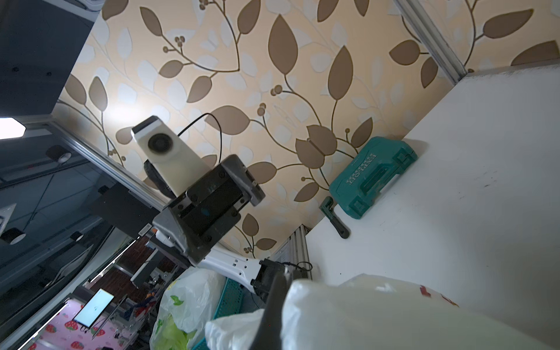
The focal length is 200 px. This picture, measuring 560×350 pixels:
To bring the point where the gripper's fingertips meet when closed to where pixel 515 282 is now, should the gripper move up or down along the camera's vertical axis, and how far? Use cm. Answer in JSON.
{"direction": "down", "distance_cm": 8.4}

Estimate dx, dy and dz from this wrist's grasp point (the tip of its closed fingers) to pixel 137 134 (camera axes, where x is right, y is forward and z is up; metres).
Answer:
(-0.141, 0.091, 0.083)

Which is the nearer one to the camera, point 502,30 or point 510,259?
point 510,259

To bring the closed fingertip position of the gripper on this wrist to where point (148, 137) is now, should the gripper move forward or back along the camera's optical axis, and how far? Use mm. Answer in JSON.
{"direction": "forward", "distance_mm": 90}

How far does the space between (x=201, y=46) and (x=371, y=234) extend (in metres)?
0.731

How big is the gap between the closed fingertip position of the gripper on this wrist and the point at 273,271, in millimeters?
423

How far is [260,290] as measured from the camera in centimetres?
45.6

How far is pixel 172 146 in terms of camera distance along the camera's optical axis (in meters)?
0.205

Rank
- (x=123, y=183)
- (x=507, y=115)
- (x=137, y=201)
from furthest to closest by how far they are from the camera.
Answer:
1. (x=137, y=201)
2. (x=123, y=183)
3. (x=507, y=115)

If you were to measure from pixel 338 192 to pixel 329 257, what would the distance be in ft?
0.638

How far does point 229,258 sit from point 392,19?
0.820 metres

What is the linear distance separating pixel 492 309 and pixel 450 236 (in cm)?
11.5

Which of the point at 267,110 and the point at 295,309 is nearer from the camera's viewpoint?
the point at 295,309

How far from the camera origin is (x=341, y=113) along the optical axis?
69.4cm

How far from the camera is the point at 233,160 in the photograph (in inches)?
9.44

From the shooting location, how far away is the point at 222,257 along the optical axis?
51.8 cm

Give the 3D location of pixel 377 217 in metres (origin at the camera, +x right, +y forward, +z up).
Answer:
(0.245, 0.516, -0.113)

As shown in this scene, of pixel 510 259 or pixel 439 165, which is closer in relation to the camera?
pixel 510 259

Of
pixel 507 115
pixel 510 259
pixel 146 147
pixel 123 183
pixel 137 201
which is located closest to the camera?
pixel 146 147

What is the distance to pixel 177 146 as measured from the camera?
208mm

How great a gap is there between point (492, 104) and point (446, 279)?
0.399 m

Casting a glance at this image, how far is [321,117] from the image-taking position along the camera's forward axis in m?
0.699

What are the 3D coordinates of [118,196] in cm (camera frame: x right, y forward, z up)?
(-69.2, 81.4, -9.7)

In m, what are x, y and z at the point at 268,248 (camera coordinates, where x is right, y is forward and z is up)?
(-0.071, 0.860, -0.315)

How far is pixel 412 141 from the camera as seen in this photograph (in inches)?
23.44

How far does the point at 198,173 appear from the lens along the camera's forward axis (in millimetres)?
239

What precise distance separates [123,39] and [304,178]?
736 mm
